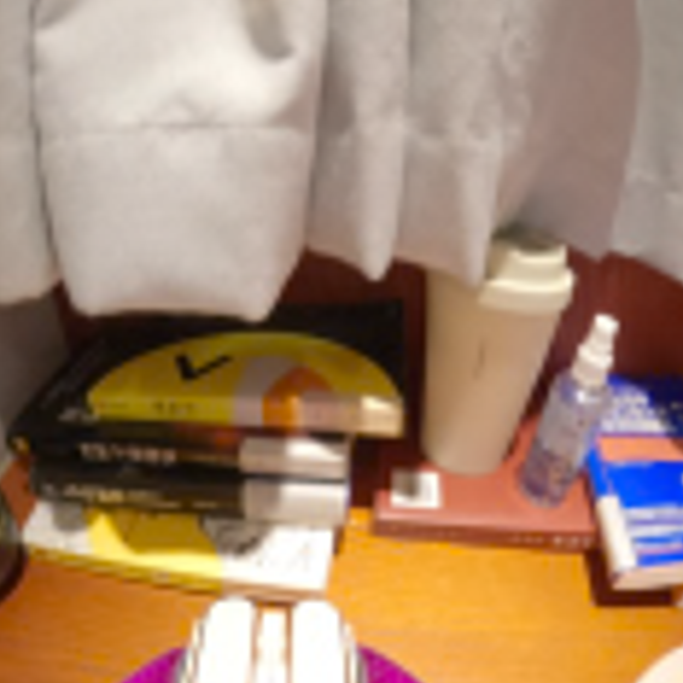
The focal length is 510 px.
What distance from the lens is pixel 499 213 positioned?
0.251 m

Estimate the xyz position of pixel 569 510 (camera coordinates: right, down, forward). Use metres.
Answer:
(0.163, 0.107, 0.318)

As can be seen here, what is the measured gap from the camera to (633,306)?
394 mm

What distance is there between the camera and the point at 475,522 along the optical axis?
12.22 inches

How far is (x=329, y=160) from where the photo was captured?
0.202 meters

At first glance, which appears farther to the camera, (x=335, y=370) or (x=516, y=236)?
(x=335, y=370)

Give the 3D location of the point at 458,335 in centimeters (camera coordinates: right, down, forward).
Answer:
(6.8, -0.6, 29.5)

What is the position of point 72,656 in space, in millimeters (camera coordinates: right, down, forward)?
(-156, 180, 227)

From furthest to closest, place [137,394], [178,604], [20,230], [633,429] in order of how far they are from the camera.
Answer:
1. [633,429]
2. [137,394]
3. [178,604]
4. [20,230]

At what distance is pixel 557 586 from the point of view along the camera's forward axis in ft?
0.953

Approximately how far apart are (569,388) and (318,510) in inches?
6.69

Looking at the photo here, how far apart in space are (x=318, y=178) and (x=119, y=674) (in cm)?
27.8

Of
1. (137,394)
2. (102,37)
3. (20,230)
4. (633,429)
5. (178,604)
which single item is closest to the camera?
(102,37)

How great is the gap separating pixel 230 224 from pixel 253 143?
0.097ft

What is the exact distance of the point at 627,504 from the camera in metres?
0.296

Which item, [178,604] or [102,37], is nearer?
[102,37]

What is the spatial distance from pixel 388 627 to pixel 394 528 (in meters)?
0.069

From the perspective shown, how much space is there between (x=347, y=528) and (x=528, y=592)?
5.20 inches

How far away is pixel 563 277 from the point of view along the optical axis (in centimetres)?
28.2

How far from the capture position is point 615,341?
0.412 metres

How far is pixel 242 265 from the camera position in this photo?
0.174 m

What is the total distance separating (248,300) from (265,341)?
18.9 cm

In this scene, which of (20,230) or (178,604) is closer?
(20,230)
